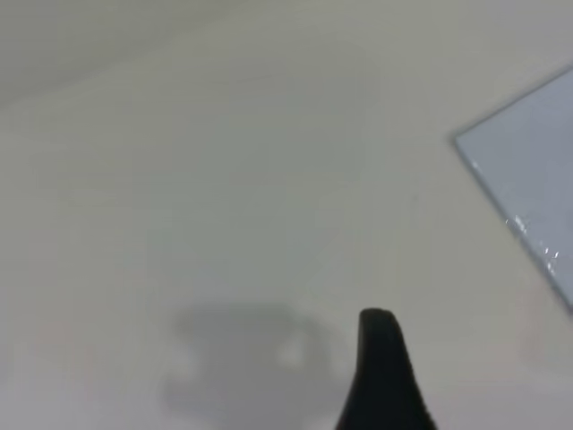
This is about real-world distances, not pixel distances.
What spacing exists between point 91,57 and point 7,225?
170 mm

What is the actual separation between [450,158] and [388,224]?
8.7cm

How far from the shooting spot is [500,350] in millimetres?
467

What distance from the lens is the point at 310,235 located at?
483 mm

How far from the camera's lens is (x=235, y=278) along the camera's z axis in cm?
47.3

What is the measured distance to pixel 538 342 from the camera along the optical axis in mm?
469

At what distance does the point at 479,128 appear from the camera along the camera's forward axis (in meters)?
0.510

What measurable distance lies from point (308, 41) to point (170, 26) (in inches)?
5.16

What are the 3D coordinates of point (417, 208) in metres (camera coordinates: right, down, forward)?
(0.112, -0.012, 0.492)

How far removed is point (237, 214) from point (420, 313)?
0.591 ft

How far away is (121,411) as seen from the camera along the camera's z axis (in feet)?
1.464

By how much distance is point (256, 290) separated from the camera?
0.471 meters

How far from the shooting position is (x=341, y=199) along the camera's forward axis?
492mm

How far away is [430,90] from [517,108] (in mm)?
82

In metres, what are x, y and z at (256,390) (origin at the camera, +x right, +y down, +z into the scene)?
(-0.030, 0.139, 0.453)

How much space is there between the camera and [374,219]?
0.489 m

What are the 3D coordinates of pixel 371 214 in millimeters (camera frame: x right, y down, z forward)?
(70, -6, 489)

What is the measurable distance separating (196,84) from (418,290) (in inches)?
10.82
